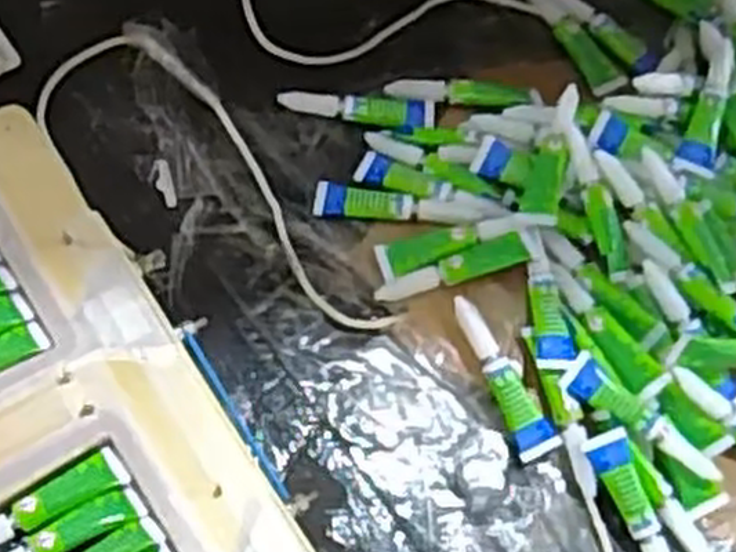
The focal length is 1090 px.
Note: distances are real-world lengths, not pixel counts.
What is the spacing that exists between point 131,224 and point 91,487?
149 millimetres

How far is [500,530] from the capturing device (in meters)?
0.506

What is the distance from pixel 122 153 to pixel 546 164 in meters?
0.216

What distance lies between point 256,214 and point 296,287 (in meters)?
0.046

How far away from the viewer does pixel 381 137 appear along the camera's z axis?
57.3cm

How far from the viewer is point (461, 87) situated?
59.2 cm

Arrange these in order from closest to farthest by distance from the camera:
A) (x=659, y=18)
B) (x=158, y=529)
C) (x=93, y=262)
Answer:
(x=158, y=529) → (x=93, y=262) → (x=659, y=18)

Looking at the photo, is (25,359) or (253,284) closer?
(25,359)

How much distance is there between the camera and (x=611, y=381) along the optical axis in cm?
51.9

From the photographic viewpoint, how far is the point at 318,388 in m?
0.523

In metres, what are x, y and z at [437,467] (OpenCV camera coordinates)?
(0.032, 0.090, 0.515)

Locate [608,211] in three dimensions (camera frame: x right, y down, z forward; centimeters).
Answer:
(11.6, -3.1, 54.4)

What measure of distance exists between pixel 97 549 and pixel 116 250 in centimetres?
13.9

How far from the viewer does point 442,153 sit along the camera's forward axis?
56.7 centimetres

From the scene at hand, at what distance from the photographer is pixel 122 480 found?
0.453m

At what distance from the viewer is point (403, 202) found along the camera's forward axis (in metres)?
0.558

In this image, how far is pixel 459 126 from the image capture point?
57.9 cm

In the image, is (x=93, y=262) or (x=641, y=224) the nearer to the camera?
(x=93, y=262)

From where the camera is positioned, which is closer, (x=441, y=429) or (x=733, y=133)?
(x=441, y=429)

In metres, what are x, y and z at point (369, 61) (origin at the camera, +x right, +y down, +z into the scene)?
(0.000, -0.118, 0.601)

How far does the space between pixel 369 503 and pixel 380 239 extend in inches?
5.27

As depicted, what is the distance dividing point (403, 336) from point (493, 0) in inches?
8.50

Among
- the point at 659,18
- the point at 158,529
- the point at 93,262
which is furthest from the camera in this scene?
the point at 659,18
